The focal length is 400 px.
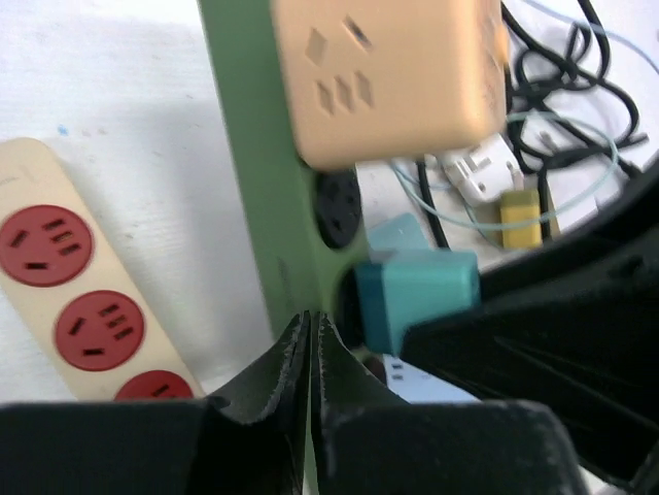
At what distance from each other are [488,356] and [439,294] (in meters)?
0.026

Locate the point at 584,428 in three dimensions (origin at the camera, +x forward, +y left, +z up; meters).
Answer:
(0.124, -0.077, -0.055)

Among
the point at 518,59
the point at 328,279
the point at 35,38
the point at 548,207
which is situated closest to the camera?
the point at 328,279

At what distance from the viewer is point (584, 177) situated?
394 mm

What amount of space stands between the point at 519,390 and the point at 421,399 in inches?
4.93

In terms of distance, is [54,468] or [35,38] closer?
[54,468]

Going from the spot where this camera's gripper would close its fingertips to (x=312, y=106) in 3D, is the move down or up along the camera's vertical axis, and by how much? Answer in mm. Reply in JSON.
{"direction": "up", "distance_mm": 68}

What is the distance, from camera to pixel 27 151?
0.178 metres

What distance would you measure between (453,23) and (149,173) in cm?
18.5

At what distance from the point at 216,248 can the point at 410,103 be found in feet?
0.531

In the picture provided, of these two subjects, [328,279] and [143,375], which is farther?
[143,375]

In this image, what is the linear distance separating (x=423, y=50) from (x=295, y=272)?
0.271ft

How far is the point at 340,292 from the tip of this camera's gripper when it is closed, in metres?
0.014

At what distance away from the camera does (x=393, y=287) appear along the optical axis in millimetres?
148

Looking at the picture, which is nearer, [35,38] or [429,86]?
[429,86]

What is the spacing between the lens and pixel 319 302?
0.473 feet

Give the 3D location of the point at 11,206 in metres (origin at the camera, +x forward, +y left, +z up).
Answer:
(0.173, 0.141, 0.019)

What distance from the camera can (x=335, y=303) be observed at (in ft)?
0.489

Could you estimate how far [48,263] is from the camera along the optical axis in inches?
6.91

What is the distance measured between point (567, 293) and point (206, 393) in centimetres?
19.2

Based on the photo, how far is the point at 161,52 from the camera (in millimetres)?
234

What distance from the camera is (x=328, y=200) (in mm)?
142

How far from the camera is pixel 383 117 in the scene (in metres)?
0.112

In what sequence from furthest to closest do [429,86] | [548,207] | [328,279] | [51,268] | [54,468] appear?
[548,207], [51,268], [328,279], [429,86], [54,468]

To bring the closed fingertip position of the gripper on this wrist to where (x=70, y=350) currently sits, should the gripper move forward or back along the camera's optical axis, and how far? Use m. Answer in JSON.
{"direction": "forward", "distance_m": 0.027}

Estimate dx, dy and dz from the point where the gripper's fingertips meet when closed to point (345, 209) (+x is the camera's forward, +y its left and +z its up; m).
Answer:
(0.002, -0.012, 0.040)

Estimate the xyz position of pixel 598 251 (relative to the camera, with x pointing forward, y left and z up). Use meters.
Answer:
(0.142, -0.094, 0.000)
